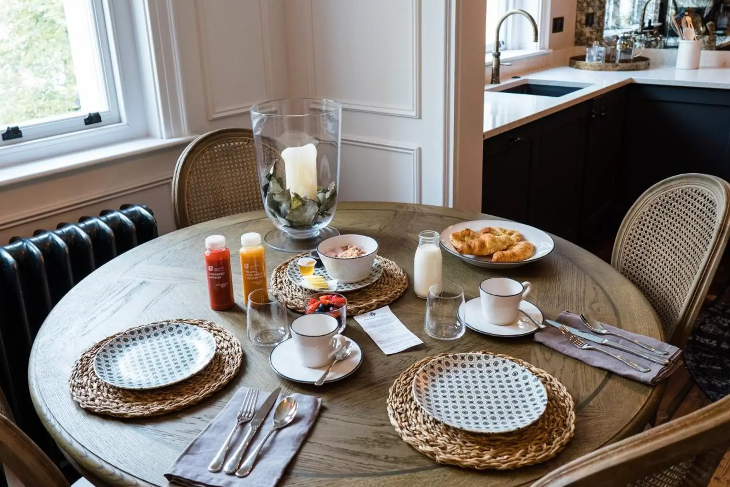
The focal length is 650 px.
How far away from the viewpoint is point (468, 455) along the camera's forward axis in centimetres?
89

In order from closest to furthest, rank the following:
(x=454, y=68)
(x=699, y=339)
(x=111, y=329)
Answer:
(x=111, y=329)
(x=454, y=68)
(x=699, y=339)

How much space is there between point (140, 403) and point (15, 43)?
144cm

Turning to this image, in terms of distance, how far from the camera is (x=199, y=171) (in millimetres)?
1978

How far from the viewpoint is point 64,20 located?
205cm

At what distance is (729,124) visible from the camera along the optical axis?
3.17m

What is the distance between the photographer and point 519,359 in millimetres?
1114

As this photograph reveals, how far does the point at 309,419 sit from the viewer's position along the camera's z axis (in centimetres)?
97

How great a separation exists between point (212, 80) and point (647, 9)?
2891 mm

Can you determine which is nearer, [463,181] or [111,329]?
[111,329]

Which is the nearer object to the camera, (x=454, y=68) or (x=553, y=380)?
(x=553, y=380)

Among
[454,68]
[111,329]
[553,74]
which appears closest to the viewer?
[111,329]

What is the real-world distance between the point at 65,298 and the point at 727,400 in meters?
1.23

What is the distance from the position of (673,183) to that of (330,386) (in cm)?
97

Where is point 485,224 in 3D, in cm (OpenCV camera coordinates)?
(30, -5, 162)

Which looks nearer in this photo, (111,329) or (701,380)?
(111,329)

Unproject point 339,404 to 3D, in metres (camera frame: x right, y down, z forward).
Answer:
(-0.04, 0.25, 1.01)

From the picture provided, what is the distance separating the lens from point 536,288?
4.45ft

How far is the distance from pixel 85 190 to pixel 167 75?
0.49 meters

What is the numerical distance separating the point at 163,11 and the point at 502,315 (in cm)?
159

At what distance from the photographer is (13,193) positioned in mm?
1870

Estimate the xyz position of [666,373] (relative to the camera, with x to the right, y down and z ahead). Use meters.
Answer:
(0.48, 0.21, 1.05)

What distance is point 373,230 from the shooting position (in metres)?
1.70
